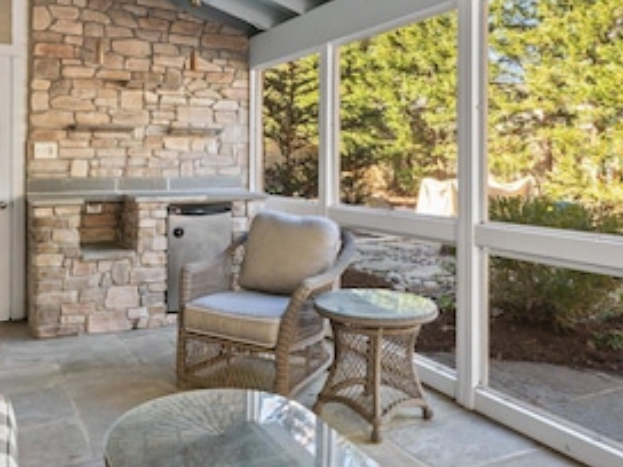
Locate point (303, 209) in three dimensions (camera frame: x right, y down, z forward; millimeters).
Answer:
(-74, -218, 4998)

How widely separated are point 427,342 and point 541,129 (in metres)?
1.62

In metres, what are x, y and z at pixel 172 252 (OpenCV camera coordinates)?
(-1.09, 0.13, 4.83)

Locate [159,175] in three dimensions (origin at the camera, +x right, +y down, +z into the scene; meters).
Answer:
(-1.35, -0.54, 5.39)

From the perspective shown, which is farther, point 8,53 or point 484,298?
point 8,53

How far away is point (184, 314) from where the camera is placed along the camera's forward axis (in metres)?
3.38

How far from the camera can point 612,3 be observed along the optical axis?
2.65 m

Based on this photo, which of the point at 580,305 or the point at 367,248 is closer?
the point at 580,305

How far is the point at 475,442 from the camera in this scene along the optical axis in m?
2.97

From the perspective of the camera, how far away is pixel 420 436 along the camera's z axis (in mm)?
3026

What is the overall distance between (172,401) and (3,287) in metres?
3.31

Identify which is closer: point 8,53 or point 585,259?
point 585,259

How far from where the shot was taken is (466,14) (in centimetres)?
321

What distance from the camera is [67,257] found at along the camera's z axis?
4.49 meters

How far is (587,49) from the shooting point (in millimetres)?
2801

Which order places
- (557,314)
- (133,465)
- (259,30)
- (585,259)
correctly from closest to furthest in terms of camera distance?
(133,465)
(585,259)
(557,314)
(259,30)

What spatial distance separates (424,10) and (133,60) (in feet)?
9.01

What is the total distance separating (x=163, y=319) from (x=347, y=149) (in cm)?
193

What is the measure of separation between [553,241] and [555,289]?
454 millimetres

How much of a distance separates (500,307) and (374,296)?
0.68m

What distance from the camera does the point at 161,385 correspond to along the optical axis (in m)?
3.60

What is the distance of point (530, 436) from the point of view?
302cm

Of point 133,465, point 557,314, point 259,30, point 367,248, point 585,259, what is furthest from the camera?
point 259,30
